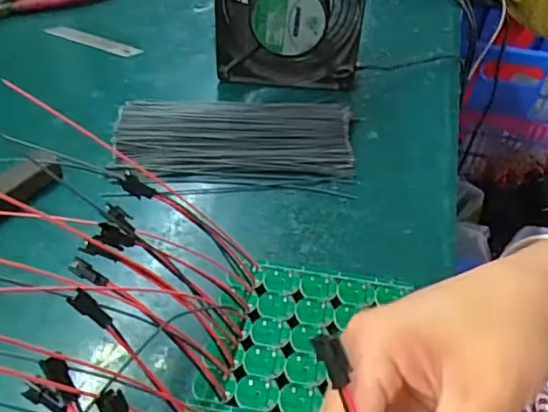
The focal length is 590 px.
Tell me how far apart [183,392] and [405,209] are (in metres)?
0.20

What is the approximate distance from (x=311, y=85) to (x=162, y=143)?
0.15 metres

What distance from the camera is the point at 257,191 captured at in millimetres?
416

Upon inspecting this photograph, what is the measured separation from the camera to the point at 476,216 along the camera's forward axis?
1239 millimetres

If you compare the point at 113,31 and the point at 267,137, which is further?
the point at 113,31

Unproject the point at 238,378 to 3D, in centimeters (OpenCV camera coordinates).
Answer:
(-1.8, 8.8, 30.0)

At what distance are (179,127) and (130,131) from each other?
3.6cm

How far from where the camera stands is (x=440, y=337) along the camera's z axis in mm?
207

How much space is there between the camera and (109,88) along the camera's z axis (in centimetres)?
50.0

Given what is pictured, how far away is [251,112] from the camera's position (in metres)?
0.46

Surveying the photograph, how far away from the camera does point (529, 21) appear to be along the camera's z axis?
1.33 m

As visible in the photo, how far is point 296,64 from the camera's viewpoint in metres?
0.51

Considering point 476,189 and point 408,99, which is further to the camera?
point 476,189

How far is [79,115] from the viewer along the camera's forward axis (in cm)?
46.5

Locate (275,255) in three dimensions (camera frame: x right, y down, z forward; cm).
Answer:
(0.1, 3.1, 37.1)

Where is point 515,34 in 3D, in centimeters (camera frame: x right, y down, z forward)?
(56.6, -40.2, 137.4)

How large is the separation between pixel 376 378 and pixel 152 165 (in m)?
0.27

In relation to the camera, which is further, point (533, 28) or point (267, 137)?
point (533, 28)

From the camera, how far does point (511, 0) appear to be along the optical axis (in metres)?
1.28

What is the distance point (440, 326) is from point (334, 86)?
1.097 feet

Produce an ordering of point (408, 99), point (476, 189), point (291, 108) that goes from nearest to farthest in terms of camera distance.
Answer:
1. point (291, 108)
2. point (408, 99)
3. point (476, 189)

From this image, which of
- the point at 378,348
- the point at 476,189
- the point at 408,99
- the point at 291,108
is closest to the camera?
the point at 378,348

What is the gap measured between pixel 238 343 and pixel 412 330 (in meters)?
0.13
